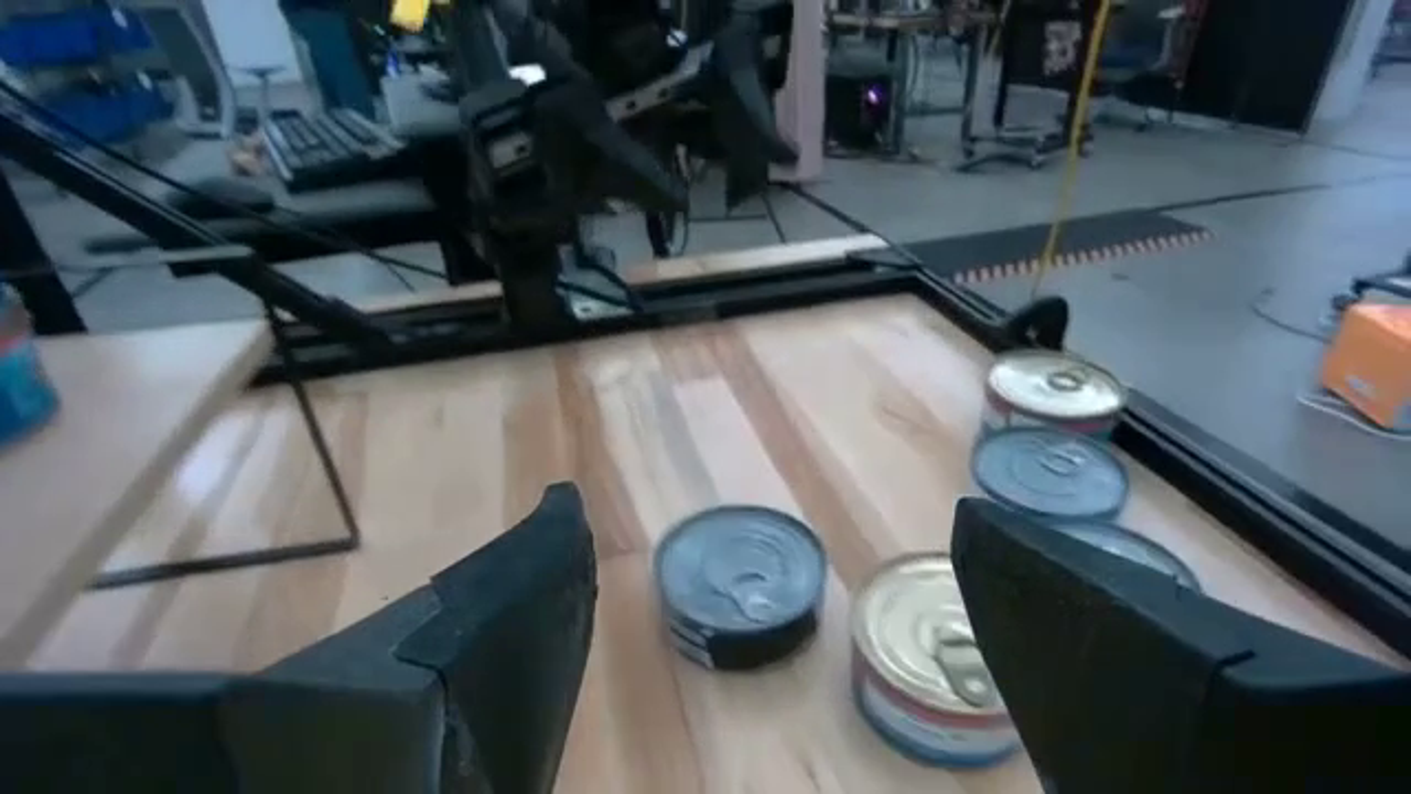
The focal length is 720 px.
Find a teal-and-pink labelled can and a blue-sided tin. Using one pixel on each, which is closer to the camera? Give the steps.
Teal-and-pink labelled can: pixel (1050, 389), depth: about 46.7 cm
Blue-sided tin: pixel (1050, 473), depth: about 40.4 cm
Compare the depths: 40.4 < 46.7
Answer: blue-sided tin
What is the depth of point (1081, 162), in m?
4.61
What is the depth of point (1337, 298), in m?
2.59
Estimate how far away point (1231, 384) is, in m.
2.19
